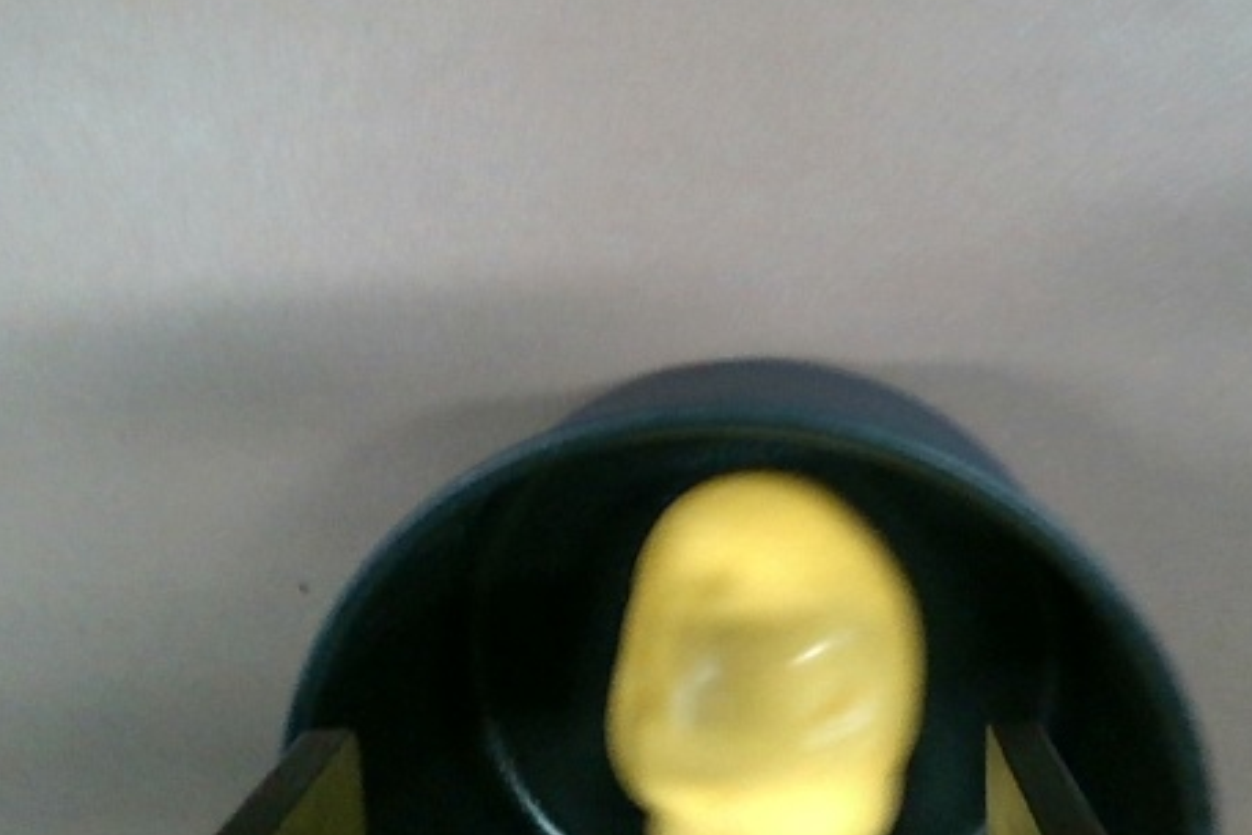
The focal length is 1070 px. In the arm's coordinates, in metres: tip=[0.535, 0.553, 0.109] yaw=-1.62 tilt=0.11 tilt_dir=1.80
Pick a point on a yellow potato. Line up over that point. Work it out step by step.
Yellow potato: at (767, 685)
Spot straight below the gripper: (722, 595)
Gap right in the image: about 0.010 m
Gap up in the image: about -0.019 m
Image right, in the arm's axes = (cos(yaw), sin(yaw)) = (cos(-1.62), sin(-1.62)) = (-0.049, -0.999)
Image up, in the arm's axes = (-sin(yaw), cos(yaw)) = (0.999, -0.049)
Move = gap right * image right + gap up * image up = 0.010 * (-0.049, -0.999) + (-0.019) * (0.999, -0.049) = (-0.019, -0.009) m
New position = tip + move = (0.535, 0.553) + (-0.019, -0.009) = (0.516, 0.544) m
Distance to move = sqrt((-0.019)^2 + (-0.009)^2) = 0.021 m
Lined up to begin with (within 0.02 m)? 0.021 >= 0.02, so no
